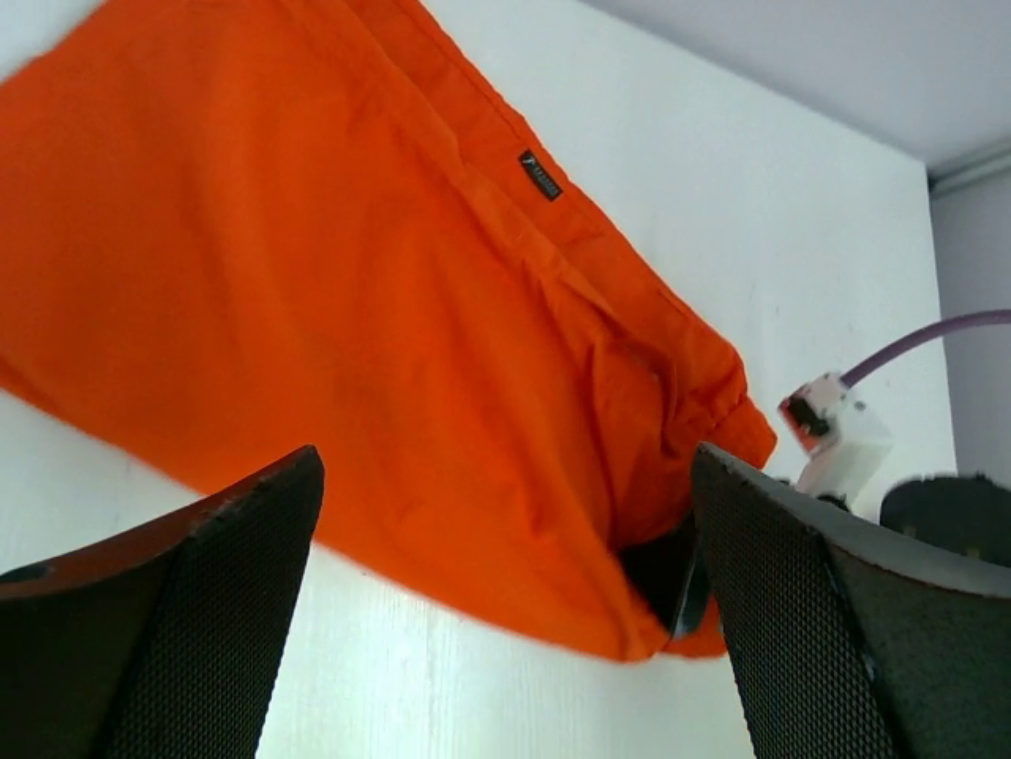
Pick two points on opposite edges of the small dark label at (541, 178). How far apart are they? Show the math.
True span ≈ 3.9 cm
Opposite edges: (521, 153), (557, 198)
Apparent span = √((557 − 521)² + (198 − 153)²) = 58 px
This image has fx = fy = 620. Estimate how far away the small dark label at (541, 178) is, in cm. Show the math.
Depth = focal length × true span ÷ apparent span = 620 × 3.9 ÷ 58 = 41.7 cm
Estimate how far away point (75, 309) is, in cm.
29.2
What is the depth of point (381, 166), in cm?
37.9
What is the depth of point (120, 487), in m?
0.298
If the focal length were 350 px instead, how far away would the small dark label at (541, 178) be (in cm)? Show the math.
Depth = focal length × true span ÷ apparent span = 350 × 3.9 ÷ 58 = 23.5 cm
